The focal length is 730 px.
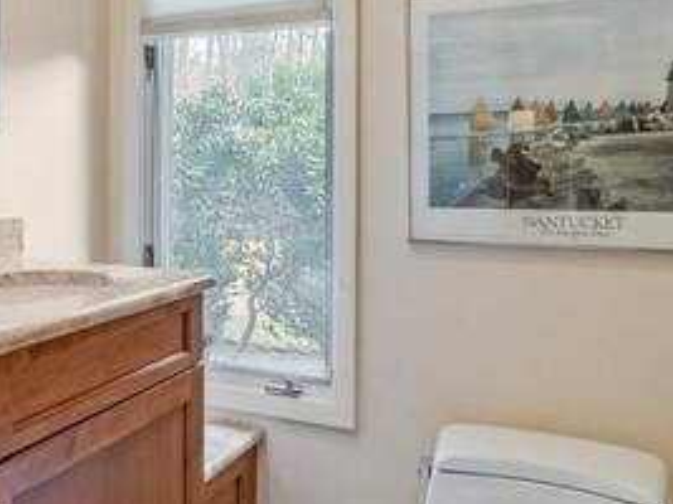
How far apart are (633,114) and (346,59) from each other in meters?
0.68

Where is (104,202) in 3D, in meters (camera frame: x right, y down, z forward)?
(-0.71, -0.15, 2.15)

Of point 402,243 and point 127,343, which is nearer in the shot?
point 127,343

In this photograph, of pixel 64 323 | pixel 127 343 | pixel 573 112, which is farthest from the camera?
pixel 573 112

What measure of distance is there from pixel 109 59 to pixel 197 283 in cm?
95

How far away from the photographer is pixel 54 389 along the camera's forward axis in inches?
45.1

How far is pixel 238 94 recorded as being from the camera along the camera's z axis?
2.07 m

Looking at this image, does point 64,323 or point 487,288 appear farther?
point 487,288

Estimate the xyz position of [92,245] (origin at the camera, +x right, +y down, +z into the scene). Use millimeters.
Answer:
(-731, -20, 2108)

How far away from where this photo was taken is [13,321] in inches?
42.3

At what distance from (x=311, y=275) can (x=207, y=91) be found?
2.03ft

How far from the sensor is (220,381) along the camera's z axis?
7.01 ft

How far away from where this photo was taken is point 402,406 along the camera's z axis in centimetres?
194

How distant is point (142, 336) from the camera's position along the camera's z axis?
1389 millimetres

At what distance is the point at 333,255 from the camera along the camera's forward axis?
1976 mm

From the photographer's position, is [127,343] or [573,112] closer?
[127,343]

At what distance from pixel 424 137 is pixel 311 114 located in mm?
342

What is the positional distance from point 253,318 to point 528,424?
765 mm

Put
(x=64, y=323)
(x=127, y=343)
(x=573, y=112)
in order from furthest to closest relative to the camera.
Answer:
(x=573, y=112), (x=127, y=343), (x=64, y=323)

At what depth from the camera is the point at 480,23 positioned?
5.81 feet

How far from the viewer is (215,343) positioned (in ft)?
7.11

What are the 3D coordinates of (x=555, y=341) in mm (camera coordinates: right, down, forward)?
(491, 196, 1815)

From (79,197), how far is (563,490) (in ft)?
4.61
